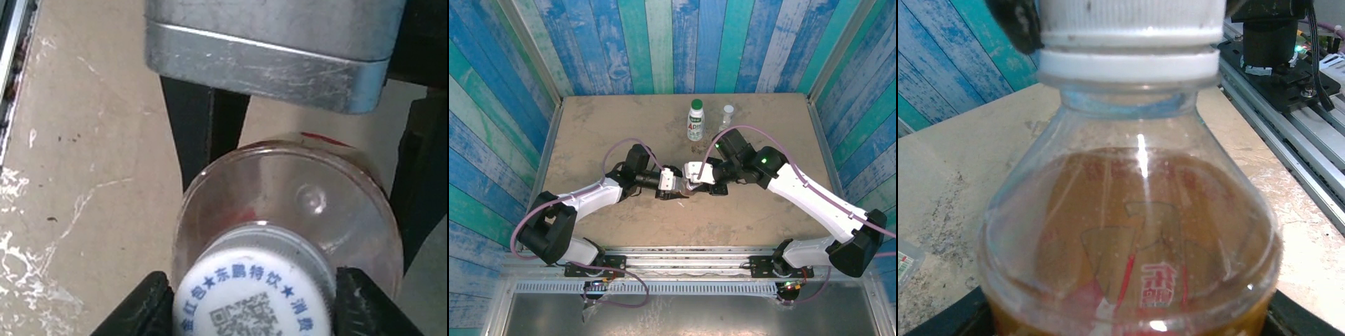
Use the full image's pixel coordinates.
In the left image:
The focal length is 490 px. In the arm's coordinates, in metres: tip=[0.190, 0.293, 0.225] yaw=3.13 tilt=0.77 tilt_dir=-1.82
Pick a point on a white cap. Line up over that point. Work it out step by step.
White cap: pixel (253, 331)
Going straight down, the gripper lands at: (254, 295)
Error right in the picture ~ -0.002 m
Error up in the picture ~ -0.005 m
Picture right, in the arm's axes = (cos(yaw), sin(yaw)) = (cos(3.13), sin(3.13)) = (-1.000, 0.012)
Picture up, in the arm's axes = (-sin(yaw), cos(yaw)) = (-0.012, -1.000)
Move = error right * picture right + error up * picture up = -0.002 * (-1.000, 0.012) + (-0.005) * (-0.012, -1.000) = (0.002, 0.005) m
Target = tip + move = (0.190, 0.293) + (0.002, 0.005) = (0.192, 0.298) m
Length of the move = sqrt(0.002**2 + 0.005**2) = 0.005 m
Already lined up (within 0.02 m)? 0.005 < 0.02, so yes
